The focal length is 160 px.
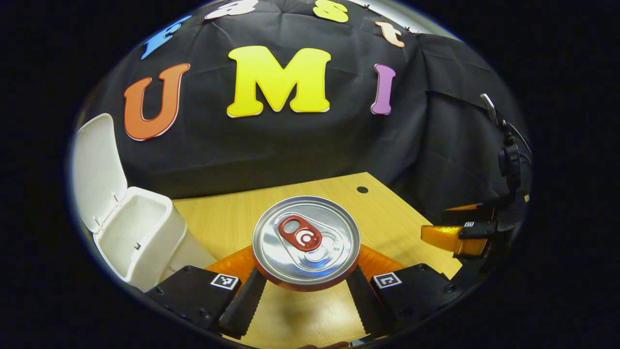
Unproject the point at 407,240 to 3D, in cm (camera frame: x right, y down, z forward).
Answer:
(31.8, 22.4, 39.1)

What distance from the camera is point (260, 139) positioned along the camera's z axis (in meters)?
0.467

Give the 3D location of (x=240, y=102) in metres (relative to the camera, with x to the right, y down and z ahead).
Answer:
(-0.204, -0.261, 0.381)

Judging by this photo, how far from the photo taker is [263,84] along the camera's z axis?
1.233ft

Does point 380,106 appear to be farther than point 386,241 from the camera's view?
Yes

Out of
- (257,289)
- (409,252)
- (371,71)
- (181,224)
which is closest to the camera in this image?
(257,289)

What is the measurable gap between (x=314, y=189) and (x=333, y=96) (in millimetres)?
412

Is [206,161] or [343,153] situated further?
[343,153]

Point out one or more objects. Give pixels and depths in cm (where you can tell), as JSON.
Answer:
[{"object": "pop can", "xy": [306, 241], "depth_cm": 9.7}, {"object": "white bin", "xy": [145, 237]}, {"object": "wooden table", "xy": [232, 218], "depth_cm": 46.2}]

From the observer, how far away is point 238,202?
53.0 centimetres

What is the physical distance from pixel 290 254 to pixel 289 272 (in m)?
0.015

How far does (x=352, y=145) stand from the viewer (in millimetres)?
613

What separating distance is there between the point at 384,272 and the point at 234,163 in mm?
510

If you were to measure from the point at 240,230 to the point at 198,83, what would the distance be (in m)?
0.540

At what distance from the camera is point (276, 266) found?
3.46 inches

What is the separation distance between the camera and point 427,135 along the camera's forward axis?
60.8 cm

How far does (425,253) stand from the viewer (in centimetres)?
34.7

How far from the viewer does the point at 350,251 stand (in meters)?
0.095
